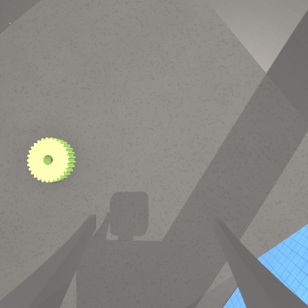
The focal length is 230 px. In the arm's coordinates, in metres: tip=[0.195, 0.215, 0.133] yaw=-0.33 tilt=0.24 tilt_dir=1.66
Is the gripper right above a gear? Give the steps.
Gear: at (44, 160)
Going straight down, the gripper lands at: (165, 195)
Gap right in the image ≈ -0.127 m
Gap up in the image ≈ 0.035 m
Image right, in the arm's axes = (cos(yaw), sin(yaw)) = (cos(-0.33), sin(-0.33)) = (0.946, -0.324)
Image up, in the arm's axes = (-sin(yaw), cos(yaw)) = (0.324, 0.946)
Move = gap right * image right + gap up * image up = -0.127 * (0.946, -0.324) + 0.035 * (0.324, 0.946) = (-0.109, 0.074) m
Goal = tip + move = (0.195, 0.215) + (-0.109, 0.074) = (0.086, 0.289) m
Length of the move = sqrt((-0.109)^2 + 0.074^2) = 0.132 m
Lined up (within 0.02 m)? 0.132 >= 0.02, so no
